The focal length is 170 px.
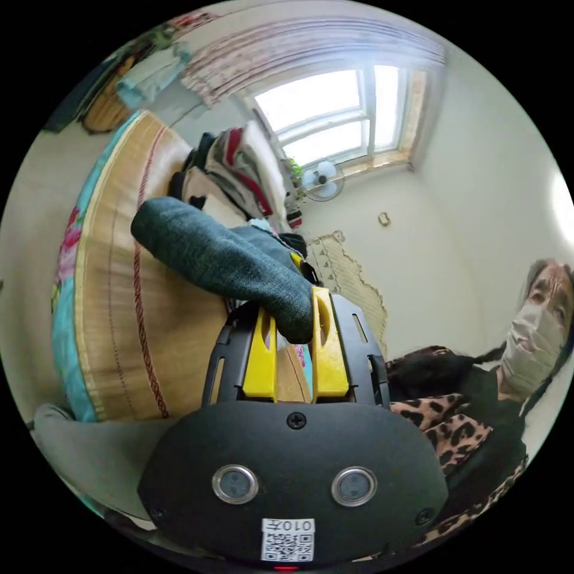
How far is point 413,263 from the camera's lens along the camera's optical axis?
2.296m

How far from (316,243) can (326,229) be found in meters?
0.324

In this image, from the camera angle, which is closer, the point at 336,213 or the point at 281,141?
the point at 281,141

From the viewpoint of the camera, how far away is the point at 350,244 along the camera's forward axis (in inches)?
102.04

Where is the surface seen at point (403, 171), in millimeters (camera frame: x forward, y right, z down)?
(2245, 2187, -2308)

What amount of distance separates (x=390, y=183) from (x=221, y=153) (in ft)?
10.245

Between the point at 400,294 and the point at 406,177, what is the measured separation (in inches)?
88.08

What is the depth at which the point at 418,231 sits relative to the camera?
7.340ft

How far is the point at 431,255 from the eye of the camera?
2.173m

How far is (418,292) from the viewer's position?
227.6 centimetres

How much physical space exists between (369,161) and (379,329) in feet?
9.649

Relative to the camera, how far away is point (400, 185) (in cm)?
228.6

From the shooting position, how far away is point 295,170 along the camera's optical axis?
2.055 meters

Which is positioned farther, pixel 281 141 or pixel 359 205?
pixel 359 205

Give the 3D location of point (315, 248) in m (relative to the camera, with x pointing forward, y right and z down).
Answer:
(2.633, 0.420, -0.715)

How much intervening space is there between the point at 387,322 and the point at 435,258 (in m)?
1.401

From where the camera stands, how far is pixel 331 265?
8.507 feet

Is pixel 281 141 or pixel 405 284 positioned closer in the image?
pixel 281 141

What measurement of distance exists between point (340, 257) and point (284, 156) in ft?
5.685

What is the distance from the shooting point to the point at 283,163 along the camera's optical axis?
1878mm

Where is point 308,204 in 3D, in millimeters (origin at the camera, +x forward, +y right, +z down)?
(2787, 342, -1603)
